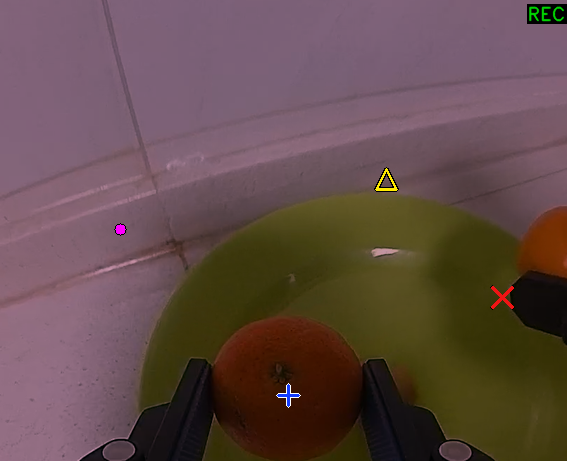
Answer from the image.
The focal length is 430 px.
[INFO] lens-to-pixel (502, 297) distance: 20.4 cm
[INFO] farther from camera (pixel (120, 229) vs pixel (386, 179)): pixel (386, 179)
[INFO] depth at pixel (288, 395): 9.5 cm
